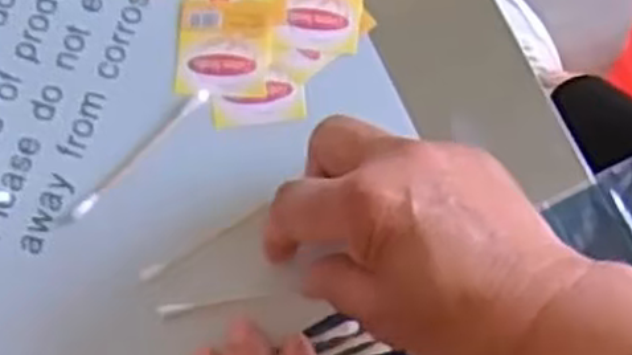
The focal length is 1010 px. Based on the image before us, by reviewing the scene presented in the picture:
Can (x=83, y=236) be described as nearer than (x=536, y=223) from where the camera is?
No

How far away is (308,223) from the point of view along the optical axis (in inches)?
14.00

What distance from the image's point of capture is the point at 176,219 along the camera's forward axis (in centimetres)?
42.4

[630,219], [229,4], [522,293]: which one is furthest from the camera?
[229,4]

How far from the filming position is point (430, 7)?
434 millimetres

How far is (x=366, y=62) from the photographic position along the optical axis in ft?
1.41

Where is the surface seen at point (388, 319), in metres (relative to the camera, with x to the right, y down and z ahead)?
(0.025, 0.049, 0.349)

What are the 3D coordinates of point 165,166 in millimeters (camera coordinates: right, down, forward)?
(-62, -5, 428)

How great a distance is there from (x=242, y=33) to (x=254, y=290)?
11.0 cm

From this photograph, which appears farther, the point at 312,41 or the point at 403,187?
the point at 312,41

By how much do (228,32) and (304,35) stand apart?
0.03 m

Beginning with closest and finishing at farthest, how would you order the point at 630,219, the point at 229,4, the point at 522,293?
the point at 522,293, the point at 630,219, the point at 229,4

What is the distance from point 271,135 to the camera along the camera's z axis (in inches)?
16.86

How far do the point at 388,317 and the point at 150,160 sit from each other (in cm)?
13.6

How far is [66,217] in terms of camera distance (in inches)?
16.79

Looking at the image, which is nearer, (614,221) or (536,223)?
(536,223)

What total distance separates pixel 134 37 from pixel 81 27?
0.02 metres

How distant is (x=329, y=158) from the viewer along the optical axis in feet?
1.24

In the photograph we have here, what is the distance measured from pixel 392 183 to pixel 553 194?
103mm

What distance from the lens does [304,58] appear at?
0.43 m

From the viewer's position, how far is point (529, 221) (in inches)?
13.79

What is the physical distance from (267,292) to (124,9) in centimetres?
13.9

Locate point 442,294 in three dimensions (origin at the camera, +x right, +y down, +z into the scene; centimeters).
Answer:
(4.1, 3.8, 33.0)
